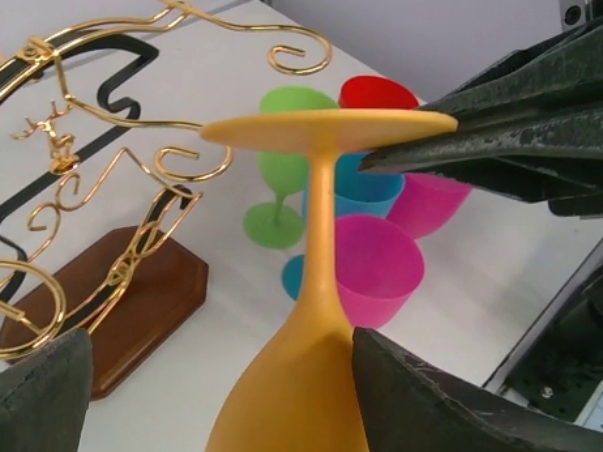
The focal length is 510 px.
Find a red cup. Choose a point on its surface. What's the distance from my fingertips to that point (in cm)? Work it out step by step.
Where the fingertips would meet: at (220, 342), depth ≈ 14.9 cm
Red cup: at (362, 92), depth ≈ 53.4 cm
Forward = object depth - fingertip depth = 53.4 - 14.9 = 38.5 cm
Right of the fingertips ≈ 14.3 cm
Down from the fingertips ≈ -21.6 cm
Total distance = √(forward² + right² + down²) = √(38.5² + 14.3² + (-21.6)²) = 46.4 cm
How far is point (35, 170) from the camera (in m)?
0.639
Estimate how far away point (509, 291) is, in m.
0.595
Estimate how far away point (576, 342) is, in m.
0.515
